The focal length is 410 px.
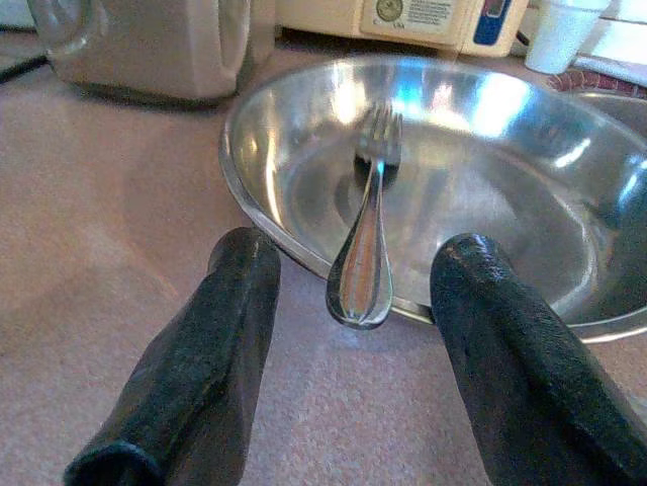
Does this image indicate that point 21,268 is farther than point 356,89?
No

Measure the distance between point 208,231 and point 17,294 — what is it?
6.7 centimetres

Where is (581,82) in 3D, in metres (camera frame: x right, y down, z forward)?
(0.249, -0.158, 0.387)

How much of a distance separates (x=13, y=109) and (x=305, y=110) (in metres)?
0.164

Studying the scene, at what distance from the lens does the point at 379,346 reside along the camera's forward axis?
13.3 centimetres

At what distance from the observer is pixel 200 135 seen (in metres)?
0.224

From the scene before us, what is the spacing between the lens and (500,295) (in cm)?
7.5

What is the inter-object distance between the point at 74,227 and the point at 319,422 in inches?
4.87

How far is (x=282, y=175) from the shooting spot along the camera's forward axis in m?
0.194

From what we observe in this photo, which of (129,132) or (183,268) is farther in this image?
(129,132)

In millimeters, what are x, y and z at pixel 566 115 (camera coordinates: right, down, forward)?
(122, -66, 203)

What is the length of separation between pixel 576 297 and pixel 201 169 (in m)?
0.173

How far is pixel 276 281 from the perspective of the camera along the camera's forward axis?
10.1 centimetres

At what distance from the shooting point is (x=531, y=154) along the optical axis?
220mm

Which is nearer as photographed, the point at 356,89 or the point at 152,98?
the point at 356,89

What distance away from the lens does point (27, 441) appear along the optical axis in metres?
0.104

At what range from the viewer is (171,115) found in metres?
0.238
